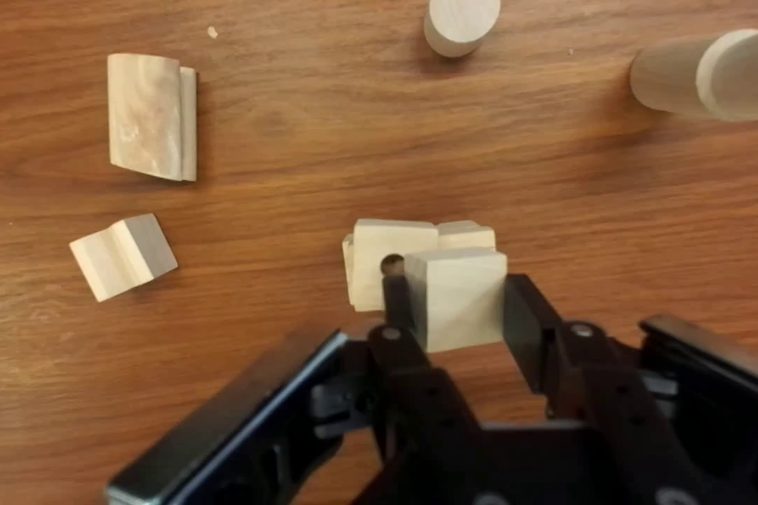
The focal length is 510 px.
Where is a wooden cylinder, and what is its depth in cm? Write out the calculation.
Position in the image: (467, 30)
Opposite edges: (424, 28), (491, 28)
Size in pixels = 491 − 424 = 67 px
Actual size ≈ 2.9 cm
Depth = focal length × actual size / size in pixels = 510 × 2.9 / 67 = 22.1 cm
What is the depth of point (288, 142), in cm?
25.5
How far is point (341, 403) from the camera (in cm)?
11.8
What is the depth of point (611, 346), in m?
0.122
